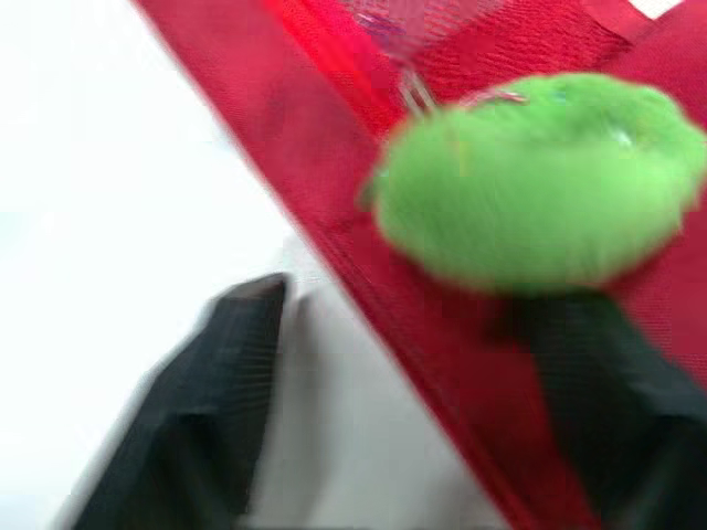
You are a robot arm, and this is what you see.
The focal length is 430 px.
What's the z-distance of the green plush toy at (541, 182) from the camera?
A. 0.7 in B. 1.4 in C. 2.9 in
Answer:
C
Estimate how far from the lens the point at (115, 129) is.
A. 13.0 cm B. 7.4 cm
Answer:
A
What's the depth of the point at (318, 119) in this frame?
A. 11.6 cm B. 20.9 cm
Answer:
A
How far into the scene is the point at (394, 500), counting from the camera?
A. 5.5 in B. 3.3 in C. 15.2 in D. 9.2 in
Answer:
B
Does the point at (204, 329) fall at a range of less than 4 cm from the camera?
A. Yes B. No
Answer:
B
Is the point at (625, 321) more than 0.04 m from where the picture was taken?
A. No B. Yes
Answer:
B
